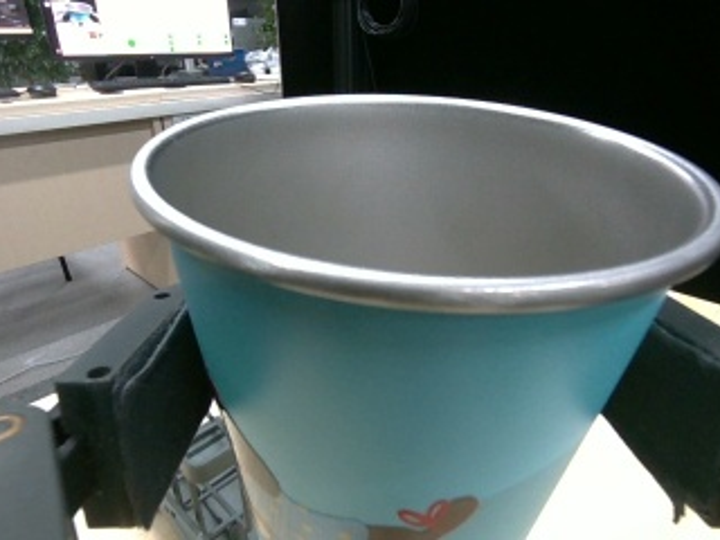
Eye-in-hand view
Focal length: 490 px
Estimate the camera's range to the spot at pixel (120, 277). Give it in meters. 2.061
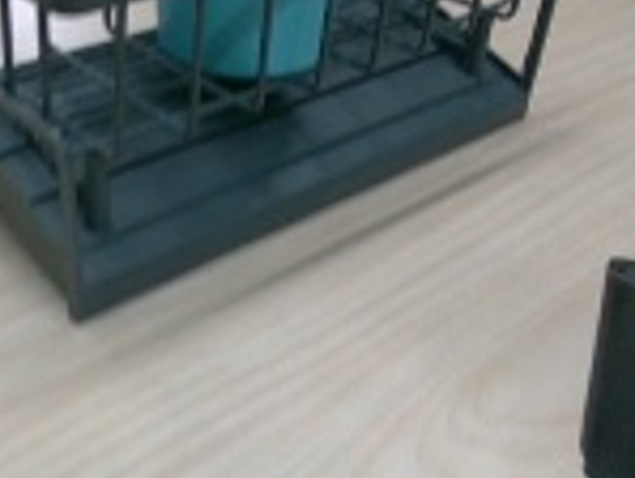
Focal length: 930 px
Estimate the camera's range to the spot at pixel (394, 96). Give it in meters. 0.376
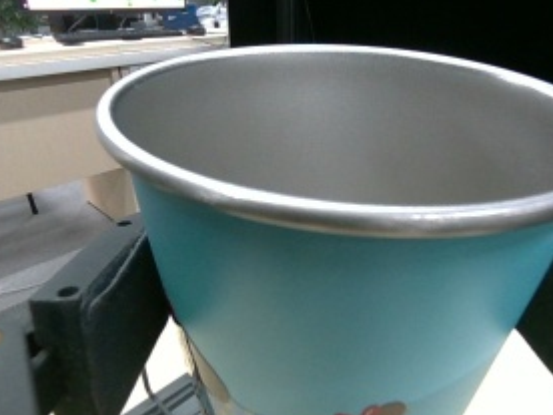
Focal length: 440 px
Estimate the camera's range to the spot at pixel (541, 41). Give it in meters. 0.783
